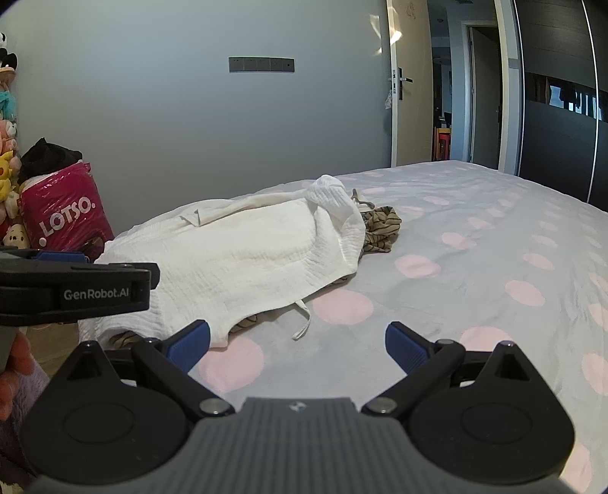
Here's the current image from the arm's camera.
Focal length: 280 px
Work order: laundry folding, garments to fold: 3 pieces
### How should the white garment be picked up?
Grip a fold gently and lift slowly.

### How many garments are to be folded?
3 pieces

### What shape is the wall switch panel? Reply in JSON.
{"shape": "rectangular"}

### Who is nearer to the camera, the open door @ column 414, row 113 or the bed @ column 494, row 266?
The bed.

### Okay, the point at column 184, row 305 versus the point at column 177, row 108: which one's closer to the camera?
The point at column 184, row 305.

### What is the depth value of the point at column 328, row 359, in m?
0.251 metres.

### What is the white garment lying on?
The white garment is lying on the bed.

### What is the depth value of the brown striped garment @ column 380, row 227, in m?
0.430 metres.

